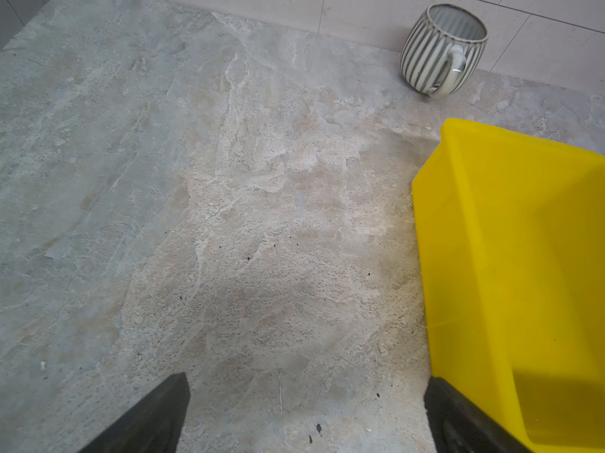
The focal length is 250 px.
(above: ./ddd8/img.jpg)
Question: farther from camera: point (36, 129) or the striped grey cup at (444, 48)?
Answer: the striped grey cup at (444, 48)

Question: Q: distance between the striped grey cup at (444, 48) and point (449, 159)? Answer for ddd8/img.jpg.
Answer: about 0.173 meters

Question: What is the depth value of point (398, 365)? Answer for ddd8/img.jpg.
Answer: about 0.190 meters

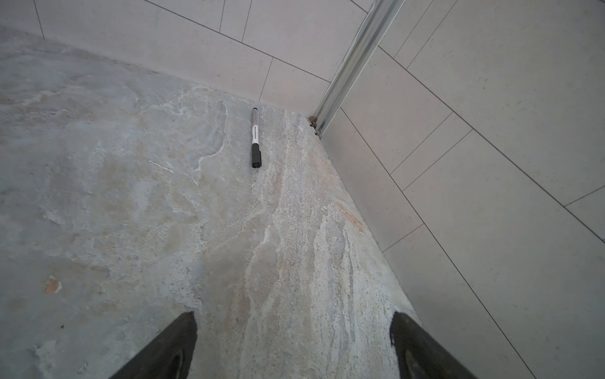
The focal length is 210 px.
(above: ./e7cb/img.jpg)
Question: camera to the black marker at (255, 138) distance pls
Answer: about 0.329 meters

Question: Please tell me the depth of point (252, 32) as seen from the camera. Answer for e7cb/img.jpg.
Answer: about 0.354 meters

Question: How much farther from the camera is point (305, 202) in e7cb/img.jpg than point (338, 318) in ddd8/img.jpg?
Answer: 0.099 meters

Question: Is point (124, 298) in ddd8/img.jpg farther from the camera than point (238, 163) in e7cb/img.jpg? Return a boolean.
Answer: false

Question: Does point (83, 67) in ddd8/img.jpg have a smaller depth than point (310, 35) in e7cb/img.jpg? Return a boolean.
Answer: true

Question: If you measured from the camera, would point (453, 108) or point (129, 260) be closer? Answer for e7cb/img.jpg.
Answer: point (129, 260)

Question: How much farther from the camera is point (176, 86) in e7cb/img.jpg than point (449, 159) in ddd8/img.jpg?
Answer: 0.131 meters

